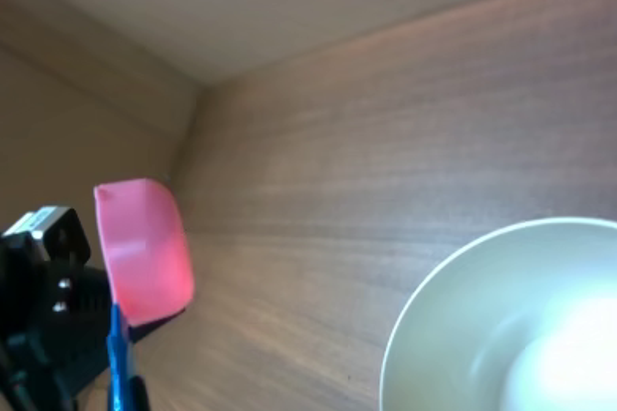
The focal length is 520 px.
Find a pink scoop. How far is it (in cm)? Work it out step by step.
Location: (143, 239)
Opposite edges: (129, 180), (160, 318)
Size in pixels = √((160 − 129)² + (318 − 180)²) = 141 px
Real size ≈ 7.3 cm
Distance from the camera = focal length × real size / size in pixels = 520 × 7.3 / 141 = 26.9 cm
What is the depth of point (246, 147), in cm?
74.0
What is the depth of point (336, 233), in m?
0.531
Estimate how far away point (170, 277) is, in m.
0.258
